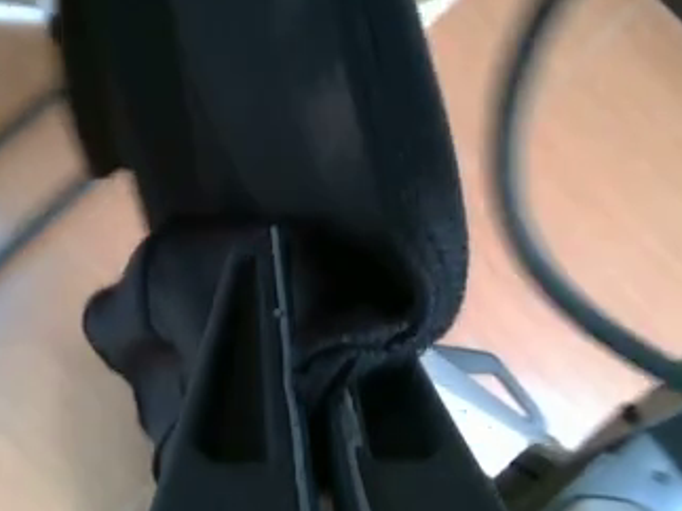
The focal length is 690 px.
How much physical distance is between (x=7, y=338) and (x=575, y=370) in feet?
3.521

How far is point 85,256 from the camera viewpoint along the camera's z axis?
121.9 centimetres

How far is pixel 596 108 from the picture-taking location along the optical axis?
1.519m

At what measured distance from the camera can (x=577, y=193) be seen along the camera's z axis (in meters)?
1.474

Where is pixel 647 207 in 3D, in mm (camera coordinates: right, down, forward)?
(608, -94, 1501)

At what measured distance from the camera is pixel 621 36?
1563 millimetres

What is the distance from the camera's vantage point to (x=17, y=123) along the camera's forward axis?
3.993 ft

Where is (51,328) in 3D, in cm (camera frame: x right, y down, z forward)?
(-52.4, 13.1, 118.4)

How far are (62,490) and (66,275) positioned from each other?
1.264 ft

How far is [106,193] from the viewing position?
1.247 metres

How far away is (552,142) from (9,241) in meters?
1.082

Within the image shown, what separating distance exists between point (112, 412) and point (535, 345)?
0.812 m

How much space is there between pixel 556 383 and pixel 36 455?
981 mm

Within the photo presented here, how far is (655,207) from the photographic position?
1.505 metres

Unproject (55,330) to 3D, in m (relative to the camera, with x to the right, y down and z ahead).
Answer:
(-0.517, 0.135, 1.185)

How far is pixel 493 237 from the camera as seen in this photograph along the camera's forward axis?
1.397 metres

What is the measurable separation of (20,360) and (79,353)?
106mm

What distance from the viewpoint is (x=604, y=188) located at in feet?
4.884
